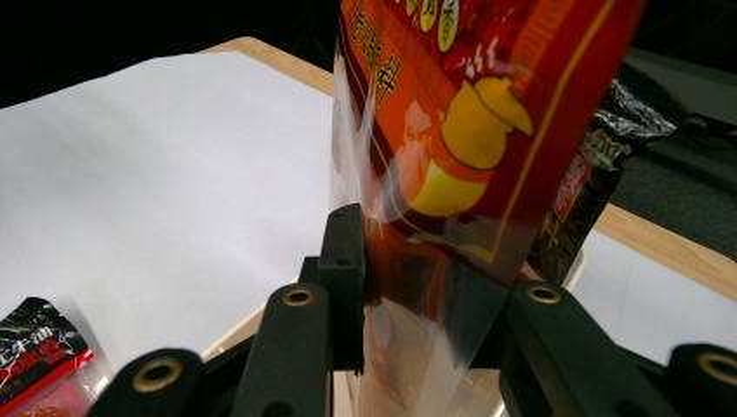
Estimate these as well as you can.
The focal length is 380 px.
Say the depth of the bag at (470, 112). Use cm. Roughly is fine. Return JSON.
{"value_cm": 5}
From this vantage point, how far off is the point at (315, 200)? Use cm. Roughly is fine. Return JSON.
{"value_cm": 38}
Of the small packet at (39, 357) and the point at (223, 171), which one is farther from the camera? Return JSON.
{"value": "point at (223, 171)"}
How far does the camera sit from the point at (329, 75)? Use cm. Roughly is fine. Return JSON.
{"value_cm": 60}
Judging from the image, how far is the bag at (470, 112) from the small packet at (39, 357)? Use cm. Roughly is fine. Return JSON.
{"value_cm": 33}
Any idea how far the point at (329, 75) is from the point at (292, 132)? Use cm. Roughly is fine. Return JSON.
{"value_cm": 18}
Let me check the distance from the point at (718, 145) to the point at (223, 171). Use cm. Roughly is fine. Return JSON.
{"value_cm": 205}
